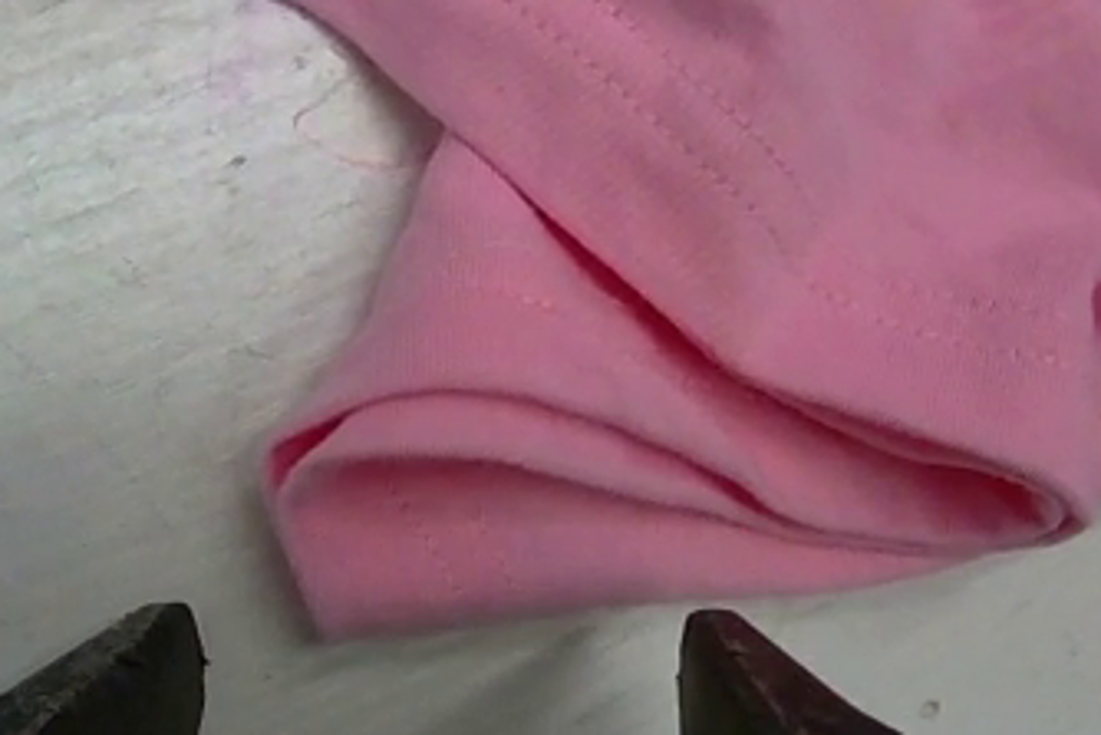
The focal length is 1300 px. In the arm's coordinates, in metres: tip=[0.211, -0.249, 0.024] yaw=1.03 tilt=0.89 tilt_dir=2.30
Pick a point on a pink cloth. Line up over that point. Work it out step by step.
Pink cloth: pixel (990, 103)
Spot straight below the gripper: (419, 632)
Offset right in the image ≈ 0.070 m
Offset up in the image ≈ 0.066 m
Image right, in the arm's axes = (cos(yaw), sin(yaw)) = (cos(1.03), sin(1.03)) = (0.515, 0.857)
Image up, in the arm's axes = (-sin(yaw), cos(yaw)) = (-0.857, 0.515)
Move = offset right × image right + offset up × image up = 0.070 × (0.515, 0.857) + 0.066 × (-0.857, 0.515) = (-0.021, 0.094) m
Target = tip + move = (0.211, -0.249) + (-0.021, 0.094) = (0.190, -0.155) m
Distance to move = √((-0.021)² + 0.094²) = 0.096 m
Lined up before moving (within 0.02 m)? 0.096 ≥ 0.02, so no
